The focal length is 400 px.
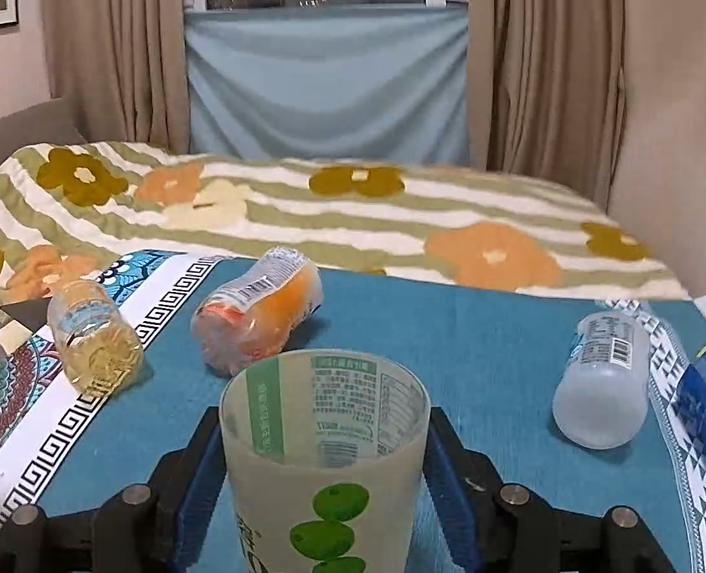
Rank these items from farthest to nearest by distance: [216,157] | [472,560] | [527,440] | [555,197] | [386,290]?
1. [216,157]
2. [555,197]
3. [386,290]
4. [527,440]
5. [472,560]

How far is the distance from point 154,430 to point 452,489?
20.3cm

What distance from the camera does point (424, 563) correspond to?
0.498ft

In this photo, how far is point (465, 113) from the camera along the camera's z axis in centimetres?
139.3

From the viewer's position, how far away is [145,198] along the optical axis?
3.451ft

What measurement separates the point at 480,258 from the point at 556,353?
1.682 ft

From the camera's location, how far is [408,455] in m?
0.089

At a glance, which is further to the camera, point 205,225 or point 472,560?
point 205,225

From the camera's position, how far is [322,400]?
130 millimetres

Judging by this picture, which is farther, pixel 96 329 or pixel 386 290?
pixel 386 290

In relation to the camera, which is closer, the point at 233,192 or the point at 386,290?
the point at 386,290

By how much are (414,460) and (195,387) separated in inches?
7.77

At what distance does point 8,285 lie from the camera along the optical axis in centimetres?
66.3

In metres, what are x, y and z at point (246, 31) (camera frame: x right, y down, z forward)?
(-0.387, -0.998, 1.267)

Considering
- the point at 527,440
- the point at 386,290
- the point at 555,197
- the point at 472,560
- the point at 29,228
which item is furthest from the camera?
the point at 555,197

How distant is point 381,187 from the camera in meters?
1.026

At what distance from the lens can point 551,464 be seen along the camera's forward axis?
0.195 metres

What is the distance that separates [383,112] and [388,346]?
1.353 m

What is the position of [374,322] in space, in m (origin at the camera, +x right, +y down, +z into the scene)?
(0.017, 0.028, 0.307)

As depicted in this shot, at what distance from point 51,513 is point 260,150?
1563mm

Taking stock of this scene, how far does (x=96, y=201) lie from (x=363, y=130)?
39.32 inches

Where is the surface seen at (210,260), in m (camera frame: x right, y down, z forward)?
(-0.146, -0.029, 0.392)

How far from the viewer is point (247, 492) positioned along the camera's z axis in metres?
0.086
